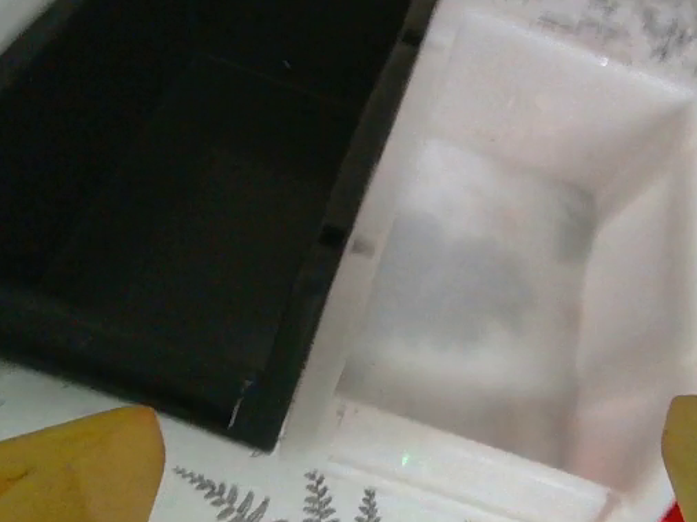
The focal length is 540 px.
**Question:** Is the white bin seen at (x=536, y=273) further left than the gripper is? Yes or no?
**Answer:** No.

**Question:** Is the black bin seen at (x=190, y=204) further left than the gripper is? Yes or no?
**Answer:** Yes.

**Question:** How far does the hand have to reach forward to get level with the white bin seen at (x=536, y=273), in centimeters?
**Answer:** ~15.1 centimeters.

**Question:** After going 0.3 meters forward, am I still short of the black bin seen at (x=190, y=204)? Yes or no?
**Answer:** No.

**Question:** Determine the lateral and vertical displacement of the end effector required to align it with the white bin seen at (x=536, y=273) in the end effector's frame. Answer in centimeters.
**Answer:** Right: 6.1 centimeters, down: 5.6 centimeters.

